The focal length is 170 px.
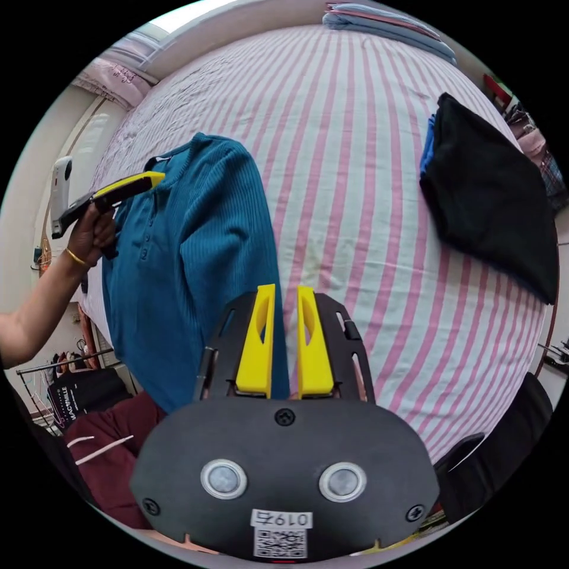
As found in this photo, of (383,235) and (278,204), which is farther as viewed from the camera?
(278,204)

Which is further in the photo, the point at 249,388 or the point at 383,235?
the point at 383,235

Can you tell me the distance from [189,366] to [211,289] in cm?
16.6

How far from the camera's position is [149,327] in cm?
28.6

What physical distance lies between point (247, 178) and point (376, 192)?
0.165 meters

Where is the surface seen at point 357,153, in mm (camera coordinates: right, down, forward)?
(89, -170, 156)

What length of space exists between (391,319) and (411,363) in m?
0.059

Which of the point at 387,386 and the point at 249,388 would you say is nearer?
the point at 249,388

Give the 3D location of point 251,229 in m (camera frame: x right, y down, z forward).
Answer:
(-0.043, -0.074, 0.195)

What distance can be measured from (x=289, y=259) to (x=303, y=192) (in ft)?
0.273

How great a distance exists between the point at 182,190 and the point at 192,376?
1.112 feet

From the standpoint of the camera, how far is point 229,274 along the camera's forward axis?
206 mm

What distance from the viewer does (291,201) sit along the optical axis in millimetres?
183

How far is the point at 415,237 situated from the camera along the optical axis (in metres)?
0.143

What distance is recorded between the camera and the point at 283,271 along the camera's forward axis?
0.190 metres

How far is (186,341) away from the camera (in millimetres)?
249

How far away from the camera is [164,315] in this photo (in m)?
0.264

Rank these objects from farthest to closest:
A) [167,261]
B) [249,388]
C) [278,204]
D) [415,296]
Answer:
[167,261] → [278,204] → [415,296] → [249,388]

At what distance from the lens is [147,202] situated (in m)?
0.276

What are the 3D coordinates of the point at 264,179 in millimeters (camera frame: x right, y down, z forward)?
(-30, -146, 193)

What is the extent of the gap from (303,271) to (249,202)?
0.374 ft

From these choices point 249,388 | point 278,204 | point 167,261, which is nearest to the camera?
point 249,388

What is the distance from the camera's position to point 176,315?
25.2 centimetres
